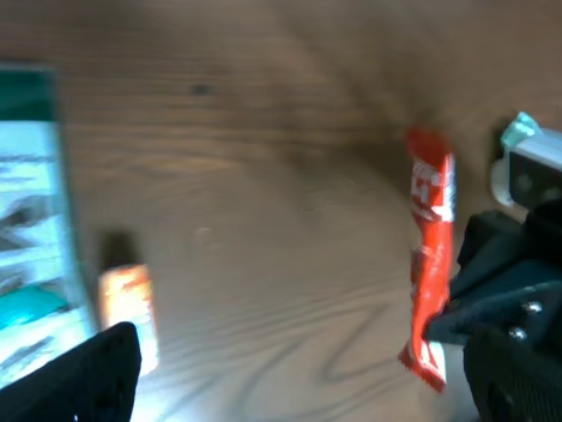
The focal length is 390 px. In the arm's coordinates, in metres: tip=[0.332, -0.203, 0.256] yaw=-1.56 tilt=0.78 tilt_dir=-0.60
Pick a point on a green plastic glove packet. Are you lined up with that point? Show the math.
Green plastic glove packet: at (2, 308)
Spot straight below the gripper: (149, 292)
Offset right in the picture ≈ -0.085 m
Offset up in the picture ≈ -0.009 m
Picture right, in the arm's axes = (cos(yaw), sin(yaw)) = (cos(-1.56), sin(-1.56)) = (0.011, -1.000)
Picture up, in the arm's axes = (-sin(yaw), cos(yaw)) = (1.000, 0.011)
Move = offset right · picture right + offset up · picture up = -0.085 · (0.011, -1.000) + (-0.009) · (1.000, 0.011) = (-0.010, 0.085) m
Target = tip + move = (0.332, -0.203) + (-0.010, 0.085) = (0.322, -0.118) m
Distance to move = √((-0.010)² + 0.085²) = 0.086 m
Lined up (within 0.02 m)? 0.086 ≥ 0.02, so no
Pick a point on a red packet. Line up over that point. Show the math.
Red packet: at (421, 356)
Spot straight below the gripper: (149, 292)
Offset right in the picture ≈ 0.123 m
Offset up in the picture ≈ -0.029 m
Picture right, in the arm's axes = (cos(yaw), sin(yaw)) = (cos(-1.56), sin(-1.56)) = (0.011, -1.000)
Picture up, in the arm's axes = (-sin(yaw), cos(yaw)) = (1.000, 0.011)
Move = offset right · picture right + offset up · picture up = 0.123 · (0.011, -1.000) + (-0.029) · (1.000, 0.011) = (-0.028, -0.123) m
Target = tip + move = (0.332, -0.203) + (-0.028, -0.123) = (0.304, -0.326) m
Distance to move = √((-0.028)² + (-0.123)²) = 0.126 m
Lined up before the move (within 0.02 m)? 0.126 ≥ 0.02, so no
